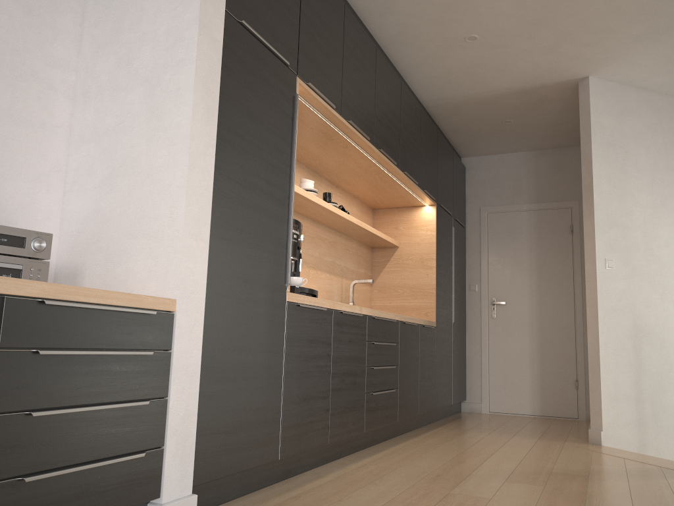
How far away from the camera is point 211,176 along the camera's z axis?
7.10 ft

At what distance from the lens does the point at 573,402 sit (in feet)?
18.3

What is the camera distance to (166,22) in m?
2.19

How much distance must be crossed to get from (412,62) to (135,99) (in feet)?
8.60

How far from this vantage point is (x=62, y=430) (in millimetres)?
1540

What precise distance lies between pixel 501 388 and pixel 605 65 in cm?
317

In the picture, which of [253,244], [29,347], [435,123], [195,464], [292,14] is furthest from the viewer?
[435,123]

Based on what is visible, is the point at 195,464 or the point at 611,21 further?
the point at 611,21

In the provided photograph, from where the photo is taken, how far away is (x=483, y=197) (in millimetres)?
6240

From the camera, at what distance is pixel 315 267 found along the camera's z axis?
4.26 metres

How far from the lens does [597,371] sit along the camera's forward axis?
161 inches

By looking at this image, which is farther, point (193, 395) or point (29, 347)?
point (193, 395)

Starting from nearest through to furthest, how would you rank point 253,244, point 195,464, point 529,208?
1. point 195,464
2. point 253,244
3. point 529,208

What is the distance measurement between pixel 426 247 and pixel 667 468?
2483mm

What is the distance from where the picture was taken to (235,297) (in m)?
2.29

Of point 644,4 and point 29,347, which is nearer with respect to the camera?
point 29,347

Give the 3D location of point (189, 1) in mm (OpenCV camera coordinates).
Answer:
(-545, -930, 2162)

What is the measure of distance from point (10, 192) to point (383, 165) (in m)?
2.54

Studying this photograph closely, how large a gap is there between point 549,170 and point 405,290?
7.03 feet

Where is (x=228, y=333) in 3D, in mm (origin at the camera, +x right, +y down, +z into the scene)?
(-416, 306, 2230)

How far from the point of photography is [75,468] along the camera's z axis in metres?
1.55

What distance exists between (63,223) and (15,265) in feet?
1.89

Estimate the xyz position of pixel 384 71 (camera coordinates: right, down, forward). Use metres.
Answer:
(0.33, -1.25, 4.01)
